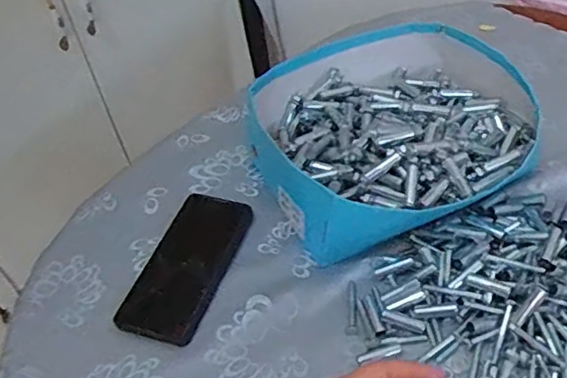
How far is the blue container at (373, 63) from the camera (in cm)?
64.3
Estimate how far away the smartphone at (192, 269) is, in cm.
58.1
